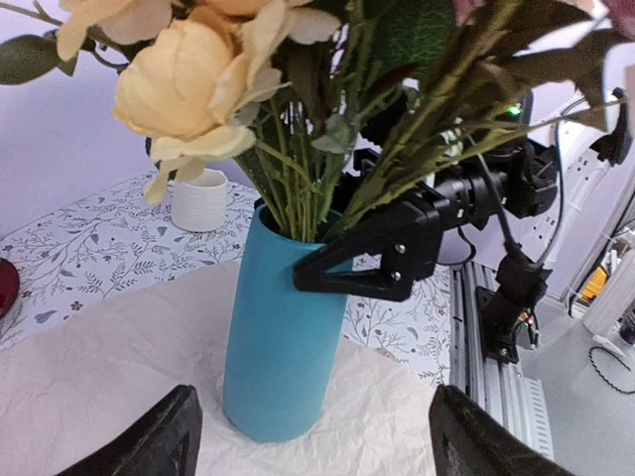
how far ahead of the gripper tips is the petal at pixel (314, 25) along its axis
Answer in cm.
Around 4.0 cm to go.
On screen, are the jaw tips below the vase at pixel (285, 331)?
Yes.
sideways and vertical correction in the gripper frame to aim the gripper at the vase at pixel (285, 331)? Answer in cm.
It's 2.0 cm left and 6.3 cm down in the gripper's frame.
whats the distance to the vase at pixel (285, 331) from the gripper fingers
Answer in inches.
I'd put it at 4.9 in.
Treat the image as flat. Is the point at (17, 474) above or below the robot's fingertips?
The point at (17, 474) appears below the robot's fingertips in the image.
